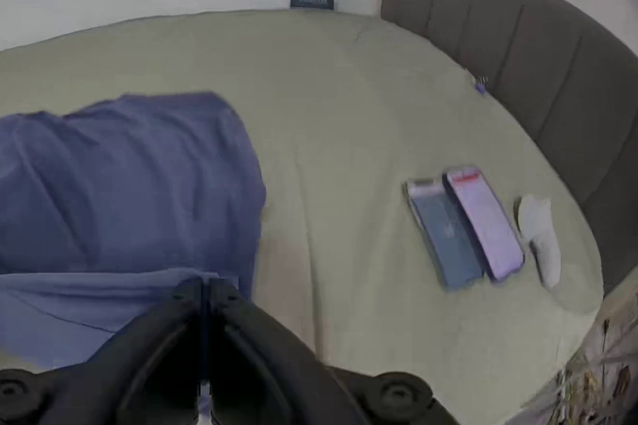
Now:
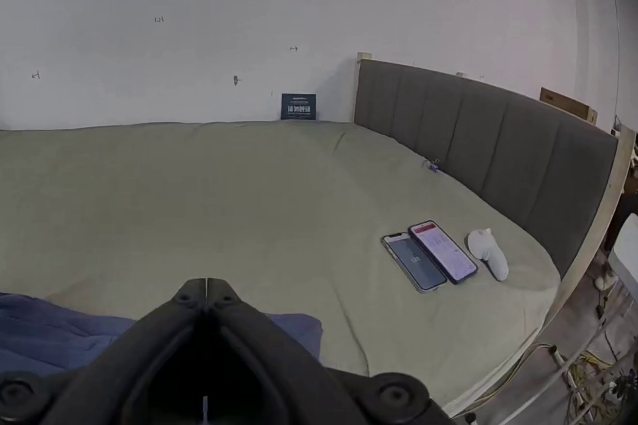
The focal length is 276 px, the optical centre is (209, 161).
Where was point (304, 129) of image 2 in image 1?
[317, 21]
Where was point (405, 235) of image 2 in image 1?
[438, 186]
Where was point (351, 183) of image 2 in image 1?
[369, 92]
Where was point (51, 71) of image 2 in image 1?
out of view
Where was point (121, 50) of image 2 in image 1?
out of view
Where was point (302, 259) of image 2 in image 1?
[273, 213]
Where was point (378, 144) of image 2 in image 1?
[409, 45]
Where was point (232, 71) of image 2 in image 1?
out of view
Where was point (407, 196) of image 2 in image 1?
[444, 123]
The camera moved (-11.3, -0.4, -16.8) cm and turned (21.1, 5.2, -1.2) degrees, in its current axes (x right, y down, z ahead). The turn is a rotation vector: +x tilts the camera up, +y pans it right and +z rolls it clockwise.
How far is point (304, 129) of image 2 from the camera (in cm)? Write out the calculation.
Match in image 1: (317, 21)
Lens distortion: too large to triangulate
Depth by eye ≈ 109.5 cm
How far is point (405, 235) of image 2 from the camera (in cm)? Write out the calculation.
Match in image 1: (438, 186)
Lens distortion: too large to triangulate
Depth by eye ≈ 44.6 cm
